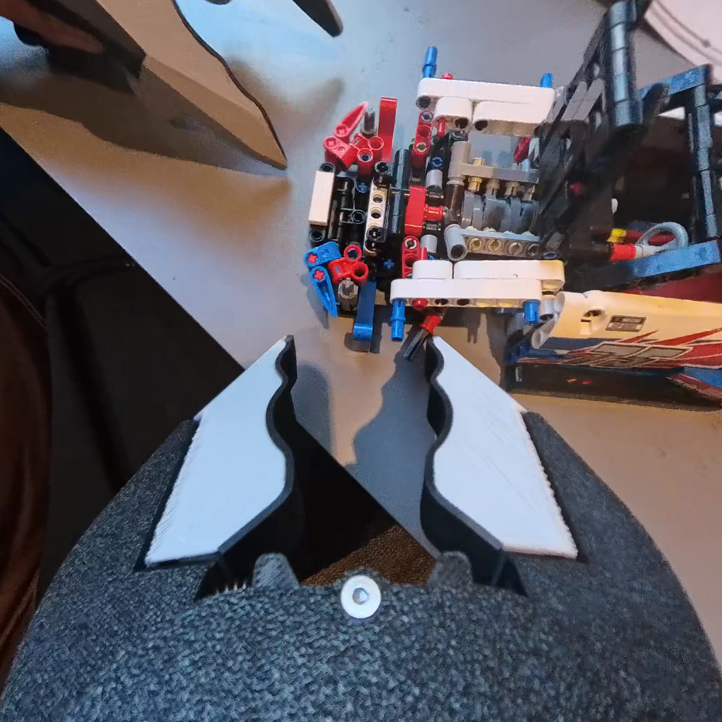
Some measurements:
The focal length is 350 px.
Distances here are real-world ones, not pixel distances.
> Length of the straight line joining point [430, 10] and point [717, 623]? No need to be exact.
Best guess: 34 centimetres.
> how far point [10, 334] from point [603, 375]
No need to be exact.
Best guess: 33 centimetres.
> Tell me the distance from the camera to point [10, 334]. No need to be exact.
That's 22 centimetres.
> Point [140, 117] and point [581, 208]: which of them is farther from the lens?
Point [140, 117] is more distant.
